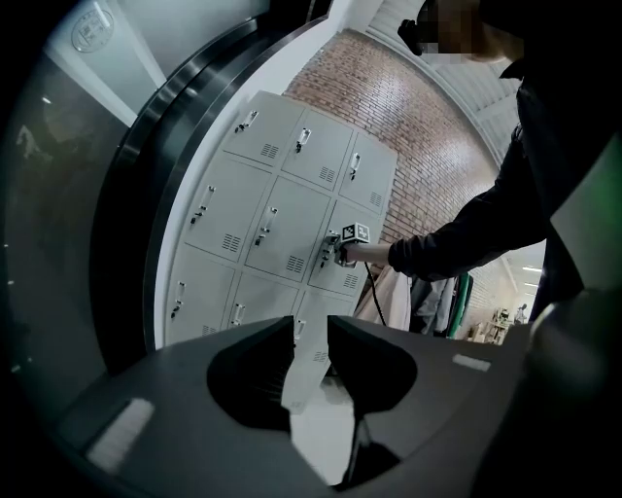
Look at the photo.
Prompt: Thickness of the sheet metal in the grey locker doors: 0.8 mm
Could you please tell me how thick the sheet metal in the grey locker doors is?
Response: The sheet metal in the locker doors is 0.8 mm thick.

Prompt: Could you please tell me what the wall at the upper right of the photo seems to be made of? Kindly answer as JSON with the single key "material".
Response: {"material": "brick"}

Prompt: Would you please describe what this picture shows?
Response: A fisheye view past a pair of black gripper fingers shows a person in dark clothing reaching out with a small device towards a bank of pale grey lockers.

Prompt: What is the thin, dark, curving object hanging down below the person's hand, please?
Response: A black cable

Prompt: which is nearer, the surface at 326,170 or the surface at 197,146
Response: the surface at 197,146

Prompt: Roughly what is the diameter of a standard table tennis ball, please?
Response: About 40 mm

